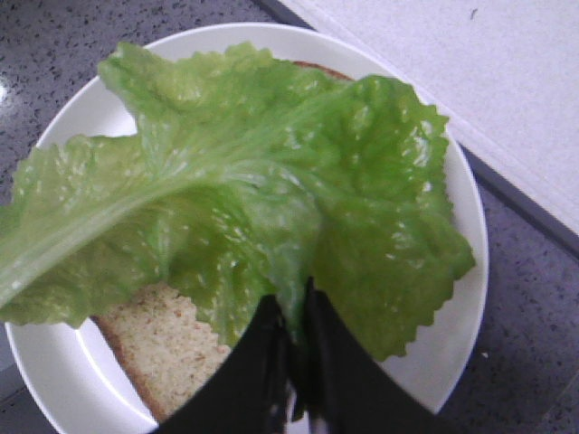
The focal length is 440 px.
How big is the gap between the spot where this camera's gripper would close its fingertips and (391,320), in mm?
29

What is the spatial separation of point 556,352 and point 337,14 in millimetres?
168

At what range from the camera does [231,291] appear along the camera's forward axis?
12.9 centimetres

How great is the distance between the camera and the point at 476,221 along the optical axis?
0.541ft

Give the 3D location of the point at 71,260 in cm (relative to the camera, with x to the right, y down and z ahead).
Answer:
(-6.1, 1.5, 12.6)

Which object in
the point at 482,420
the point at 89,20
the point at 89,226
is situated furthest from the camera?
the point at 89,20

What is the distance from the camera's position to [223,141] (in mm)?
129

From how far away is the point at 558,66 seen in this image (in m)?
0.193

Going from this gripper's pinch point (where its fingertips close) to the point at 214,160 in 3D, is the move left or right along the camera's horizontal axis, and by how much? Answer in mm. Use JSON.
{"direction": "left", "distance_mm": 23}

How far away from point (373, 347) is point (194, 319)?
0.069 m

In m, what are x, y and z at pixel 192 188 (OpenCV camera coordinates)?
(-0.026, -0.005, 0.124)

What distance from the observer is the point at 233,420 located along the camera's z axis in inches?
2.51

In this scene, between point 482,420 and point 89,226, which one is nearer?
point 89,226

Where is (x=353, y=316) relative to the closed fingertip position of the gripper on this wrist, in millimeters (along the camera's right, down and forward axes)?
(15, -2, 6)

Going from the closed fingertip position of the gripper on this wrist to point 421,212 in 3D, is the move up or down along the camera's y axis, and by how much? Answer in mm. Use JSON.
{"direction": "up", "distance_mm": 30}

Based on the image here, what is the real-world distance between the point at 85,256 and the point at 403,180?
3.85 inches

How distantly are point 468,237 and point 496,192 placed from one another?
0.035m

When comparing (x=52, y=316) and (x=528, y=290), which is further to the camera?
(x=528, y=290)

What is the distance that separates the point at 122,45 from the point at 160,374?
11.1 centimetres

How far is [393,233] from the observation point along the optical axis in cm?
12.8

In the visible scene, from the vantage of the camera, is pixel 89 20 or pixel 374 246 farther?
pixel 89 20

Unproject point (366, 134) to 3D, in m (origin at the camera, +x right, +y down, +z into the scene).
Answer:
(0.025, -0.023, 0.141)

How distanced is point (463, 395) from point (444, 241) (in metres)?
0.076

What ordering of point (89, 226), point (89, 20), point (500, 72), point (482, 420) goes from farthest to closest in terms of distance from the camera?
point (89, 20) → point (500, 72) → point (482, 420) → point (89, 226)

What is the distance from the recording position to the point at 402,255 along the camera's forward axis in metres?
0.128

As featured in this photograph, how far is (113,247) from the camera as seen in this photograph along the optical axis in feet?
0.423

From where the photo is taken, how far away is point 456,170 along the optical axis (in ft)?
0.556
